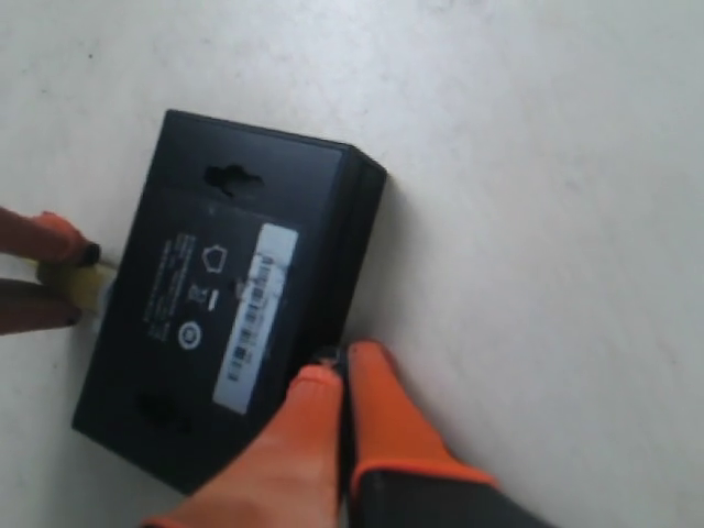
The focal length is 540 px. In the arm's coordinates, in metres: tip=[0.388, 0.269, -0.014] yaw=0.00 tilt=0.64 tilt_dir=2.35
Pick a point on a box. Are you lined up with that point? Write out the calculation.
Box: at (231, 308)
Going straight down, the gripper lands at: (360, 380)
Gap right in the picture ≈ -0.018 m
Gap up in the picture ≈ 0.016 m
Picture right, in the arm's axes = (cos(yaw), sin(yaw)) = (cos(0.00), sin(0.00)) = (1.000, 0.000)
Picture up, in the arm's axes = (-sin(yaw), cos(yaw)) = (0.000, 1.000)
Move = gap right * picture right + gap up * picture up = -0.018 * (1.000, 0.000) + 0.016 * (0.000, 1.000) = (-0.018, 0.016) m
Goal = tip + move = (0.388, 0.269) + (-0.018, 0.016) = (0.370, 0.285) m
Distance to move = sqrt((-0.018)^2 + 0.016^2) = 0.024 m
Lined up (within 0.02 m)? 0.024 >= 0.02, so no
